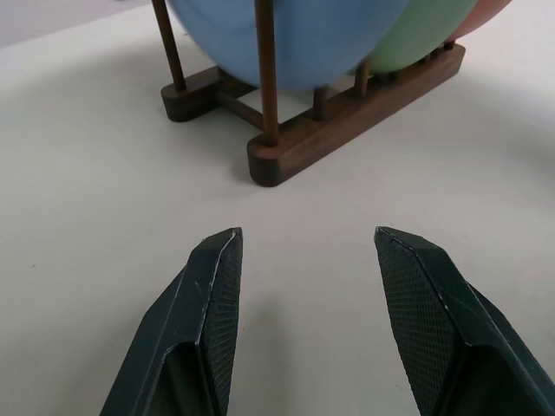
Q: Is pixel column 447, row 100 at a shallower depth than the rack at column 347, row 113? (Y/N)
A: N.
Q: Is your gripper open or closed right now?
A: My gripper is open.
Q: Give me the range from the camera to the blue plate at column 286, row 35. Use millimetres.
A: Roughly 152 mm.
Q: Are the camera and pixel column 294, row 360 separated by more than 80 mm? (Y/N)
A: Y.
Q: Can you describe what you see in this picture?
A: A dark wooden rack holding blue, green and reddish plate-like items stands on a white surface, with two dark gripper fingers in front of it.
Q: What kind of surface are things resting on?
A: A plain white surface
